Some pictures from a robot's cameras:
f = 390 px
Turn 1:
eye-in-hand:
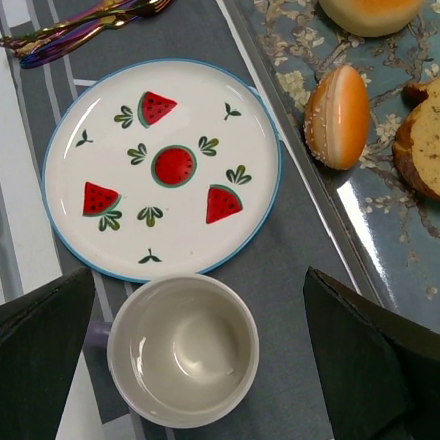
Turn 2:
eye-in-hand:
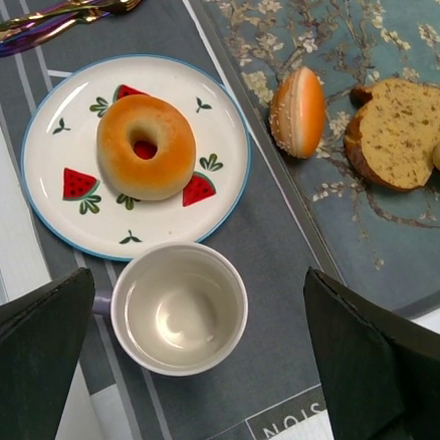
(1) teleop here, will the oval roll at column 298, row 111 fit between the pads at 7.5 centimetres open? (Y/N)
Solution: Y.
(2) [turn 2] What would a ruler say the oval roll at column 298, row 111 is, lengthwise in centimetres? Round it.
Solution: 8
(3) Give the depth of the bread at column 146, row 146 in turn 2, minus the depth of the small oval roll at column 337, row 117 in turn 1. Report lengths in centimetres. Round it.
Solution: 6
